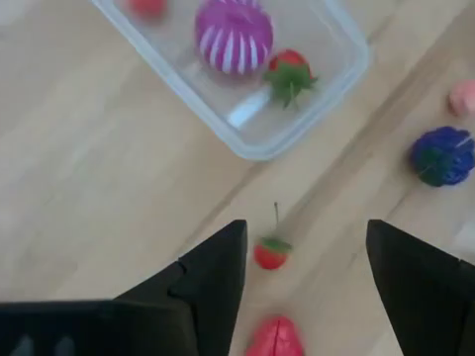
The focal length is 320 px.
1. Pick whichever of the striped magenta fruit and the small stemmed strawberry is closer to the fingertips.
The small stemmed strawberry, it's closer.
